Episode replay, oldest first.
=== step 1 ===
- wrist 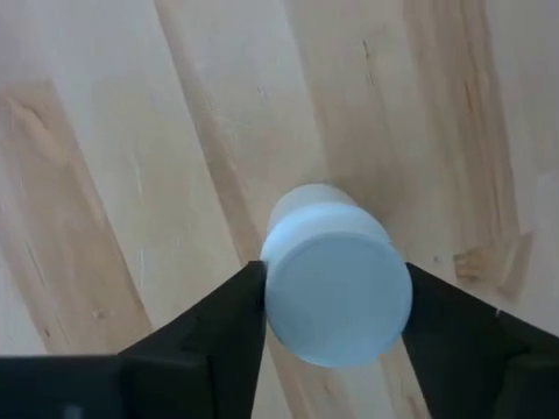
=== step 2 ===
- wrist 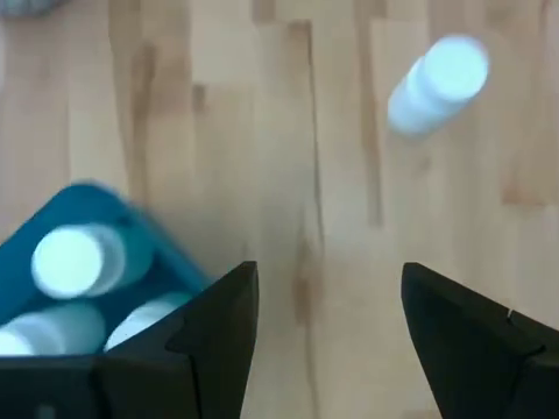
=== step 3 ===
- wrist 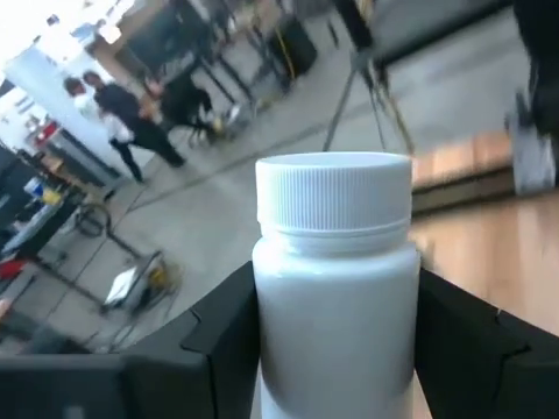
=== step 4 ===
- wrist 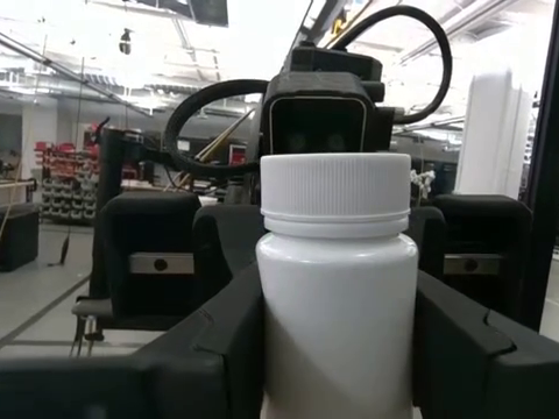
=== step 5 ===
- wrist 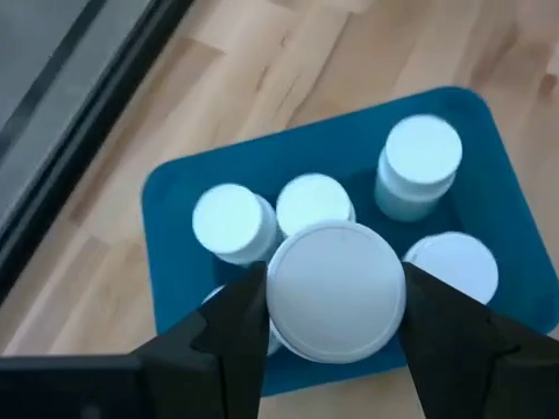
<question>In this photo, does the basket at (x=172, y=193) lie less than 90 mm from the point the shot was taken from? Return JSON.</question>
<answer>{"result": false}</answer>
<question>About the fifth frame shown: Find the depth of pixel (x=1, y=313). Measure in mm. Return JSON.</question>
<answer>{"result_mm": 283}</answer>
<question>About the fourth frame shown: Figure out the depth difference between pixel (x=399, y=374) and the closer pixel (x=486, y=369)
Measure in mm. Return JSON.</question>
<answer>{"result_mm": 24}</answer>
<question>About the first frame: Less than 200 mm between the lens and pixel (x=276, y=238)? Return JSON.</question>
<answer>{"result": true}</answer>
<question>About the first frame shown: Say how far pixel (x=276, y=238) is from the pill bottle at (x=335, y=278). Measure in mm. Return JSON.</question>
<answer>{"result_mm": 23}</answer>
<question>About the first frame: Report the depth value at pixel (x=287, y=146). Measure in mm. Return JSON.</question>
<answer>{"result_mm": 151}</answer>
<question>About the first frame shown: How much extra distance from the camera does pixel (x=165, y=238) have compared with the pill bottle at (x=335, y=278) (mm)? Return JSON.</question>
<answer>{"result_mm": 67}</answer>
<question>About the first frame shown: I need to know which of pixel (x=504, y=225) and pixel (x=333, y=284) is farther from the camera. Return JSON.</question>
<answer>{"result": "pixel (x=504, y=225)"}</answer>
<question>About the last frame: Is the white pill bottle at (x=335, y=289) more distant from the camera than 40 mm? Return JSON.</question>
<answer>{"result": true}</answer>
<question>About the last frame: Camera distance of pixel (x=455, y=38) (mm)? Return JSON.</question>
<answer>{"result_mm": 267}</answer>
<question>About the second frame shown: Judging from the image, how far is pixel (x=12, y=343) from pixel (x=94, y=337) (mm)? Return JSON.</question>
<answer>{"result_mm": 57}</answer>
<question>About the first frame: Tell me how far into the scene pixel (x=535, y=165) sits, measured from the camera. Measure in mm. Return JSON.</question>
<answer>{"result_mm": 160}</answer>
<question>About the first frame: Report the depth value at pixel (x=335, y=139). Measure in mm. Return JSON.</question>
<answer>{"result_mm": 152}</answer>
